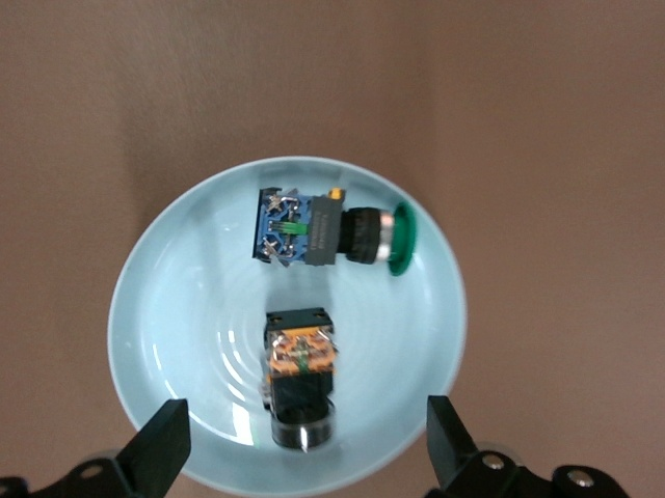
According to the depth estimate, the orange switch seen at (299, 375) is 20 cm from the camera.
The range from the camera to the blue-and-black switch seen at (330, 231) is 19 cm.
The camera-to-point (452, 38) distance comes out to 22 cm.
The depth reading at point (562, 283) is 26 cm.
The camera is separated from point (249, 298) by 22 cm.
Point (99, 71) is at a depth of 19 cm.
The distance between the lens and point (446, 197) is 23 cm.
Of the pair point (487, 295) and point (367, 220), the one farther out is point (487, 295).
